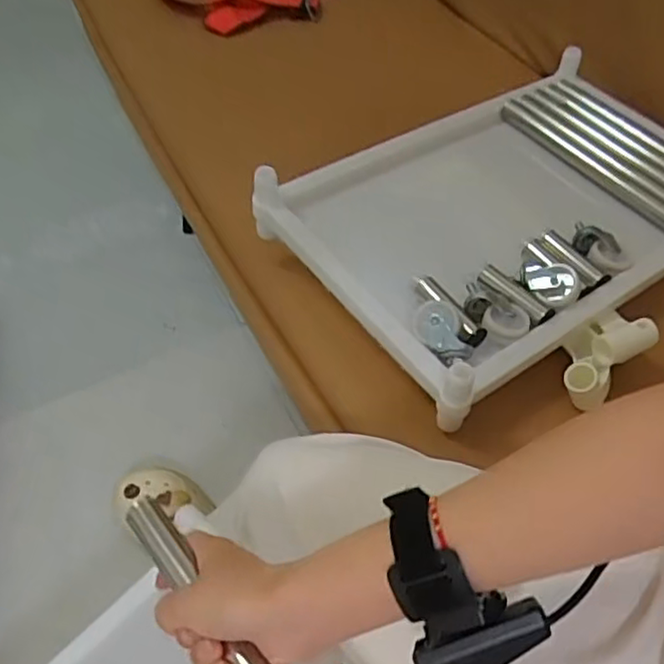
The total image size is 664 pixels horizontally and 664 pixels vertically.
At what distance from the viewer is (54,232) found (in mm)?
1438

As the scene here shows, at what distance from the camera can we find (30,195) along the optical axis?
1392 millimetres

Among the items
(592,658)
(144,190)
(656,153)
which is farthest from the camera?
(144,190)

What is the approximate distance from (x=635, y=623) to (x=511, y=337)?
0.262m

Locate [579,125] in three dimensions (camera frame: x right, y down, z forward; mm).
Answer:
(273, -225, 742)

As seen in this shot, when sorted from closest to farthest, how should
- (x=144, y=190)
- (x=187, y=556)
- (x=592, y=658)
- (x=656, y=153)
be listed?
(x=592, y=658), (x=187, y=556), (x=656, y=153), (x=144, y=190)

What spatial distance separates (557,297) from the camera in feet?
1.914

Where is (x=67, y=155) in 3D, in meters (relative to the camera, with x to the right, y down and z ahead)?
(-0.493, -0.325, 1.336)

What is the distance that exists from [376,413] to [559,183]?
0.333 meters

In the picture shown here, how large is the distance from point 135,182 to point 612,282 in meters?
1.014

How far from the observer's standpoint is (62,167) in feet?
4.436

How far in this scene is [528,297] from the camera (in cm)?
57.8

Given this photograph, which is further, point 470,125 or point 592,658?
point 470,125

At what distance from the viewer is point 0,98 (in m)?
1.265

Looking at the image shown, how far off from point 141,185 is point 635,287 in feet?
3.343

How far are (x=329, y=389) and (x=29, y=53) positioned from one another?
0.915 metres

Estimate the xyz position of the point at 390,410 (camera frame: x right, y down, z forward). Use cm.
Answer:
(5.3, 7.0, 58.6)

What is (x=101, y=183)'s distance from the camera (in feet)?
4.473

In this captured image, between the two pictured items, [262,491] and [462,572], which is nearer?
[462,572]

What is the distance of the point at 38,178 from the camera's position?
1368mm

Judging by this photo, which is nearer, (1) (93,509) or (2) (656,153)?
(2) (656,153)

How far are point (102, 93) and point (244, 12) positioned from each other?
1.030ft

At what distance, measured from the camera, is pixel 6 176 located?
1365 millimetres
